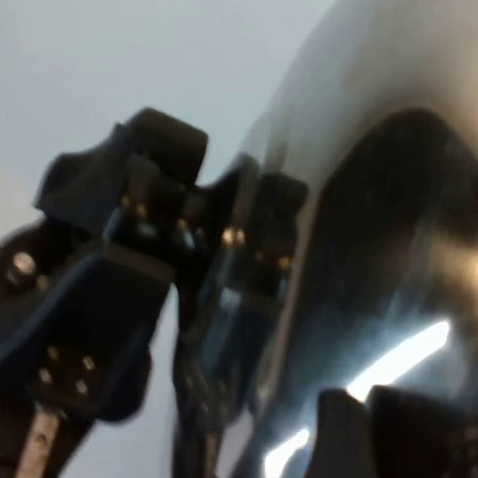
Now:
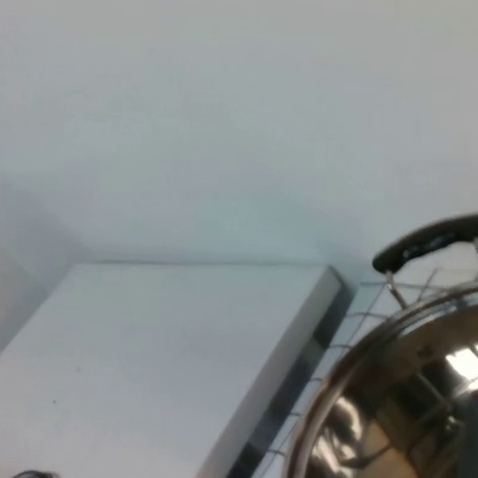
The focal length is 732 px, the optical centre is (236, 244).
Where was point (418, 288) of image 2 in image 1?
out of view
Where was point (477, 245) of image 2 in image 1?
out of view
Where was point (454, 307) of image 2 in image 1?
out of view
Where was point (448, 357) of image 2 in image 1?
out of view
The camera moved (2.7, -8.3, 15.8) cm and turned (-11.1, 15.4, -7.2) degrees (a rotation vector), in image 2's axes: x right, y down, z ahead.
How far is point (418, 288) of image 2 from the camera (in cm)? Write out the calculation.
Same point in image 1: out of view, so can't triangulate
Estimated depth ≈ 69.5 cm
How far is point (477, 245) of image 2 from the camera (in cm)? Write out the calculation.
Same point in image 1: out of view, so can't triangulate
Estimated depth ≈ 46.9 cm
